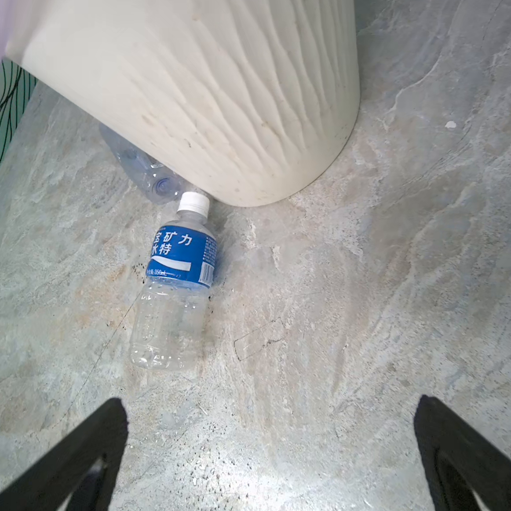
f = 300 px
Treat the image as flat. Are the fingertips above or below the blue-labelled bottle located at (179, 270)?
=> below
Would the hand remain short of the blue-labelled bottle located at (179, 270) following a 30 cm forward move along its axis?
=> no
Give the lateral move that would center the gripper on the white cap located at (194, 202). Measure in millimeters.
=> 73 mm left
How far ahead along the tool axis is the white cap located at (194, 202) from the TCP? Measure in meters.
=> approximately 0.23 m
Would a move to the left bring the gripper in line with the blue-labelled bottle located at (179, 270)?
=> yes
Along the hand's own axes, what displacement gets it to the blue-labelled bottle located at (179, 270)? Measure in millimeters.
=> 78 mm left, 53 mm down and 171 mm forward
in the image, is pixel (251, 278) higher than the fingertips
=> yes
